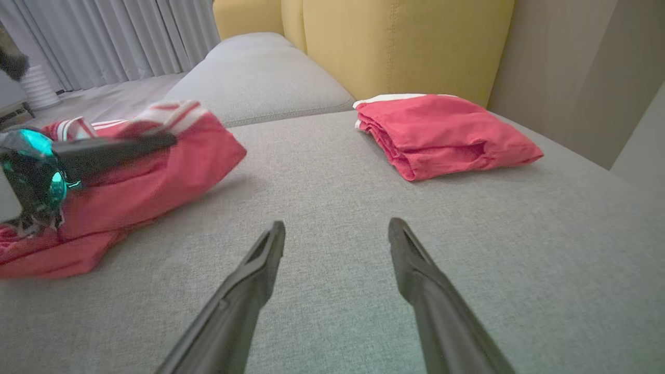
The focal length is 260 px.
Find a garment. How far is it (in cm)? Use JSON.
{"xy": [439, 136], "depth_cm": 25.7}
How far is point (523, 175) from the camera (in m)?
0.264
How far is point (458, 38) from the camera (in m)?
0.523
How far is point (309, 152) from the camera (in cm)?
31.1
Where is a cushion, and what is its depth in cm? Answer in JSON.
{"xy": [257, 82], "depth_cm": 71.9}
